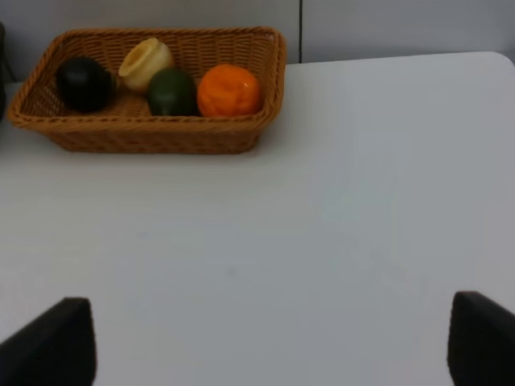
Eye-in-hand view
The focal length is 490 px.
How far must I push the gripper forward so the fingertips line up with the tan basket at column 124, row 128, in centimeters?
39.1
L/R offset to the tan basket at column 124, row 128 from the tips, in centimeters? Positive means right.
-12.7
